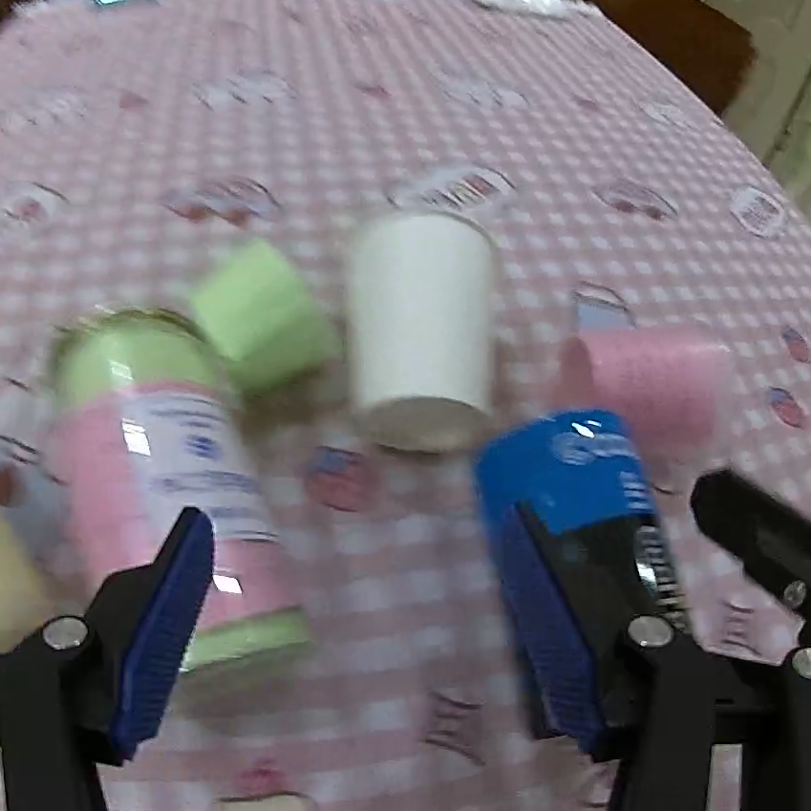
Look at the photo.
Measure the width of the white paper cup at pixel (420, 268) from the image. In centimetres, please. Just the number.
5.9
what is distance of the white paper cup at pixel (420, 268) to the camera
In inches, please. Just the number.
9.3
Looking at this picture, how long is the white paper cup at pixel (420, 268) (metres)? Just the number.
0.102
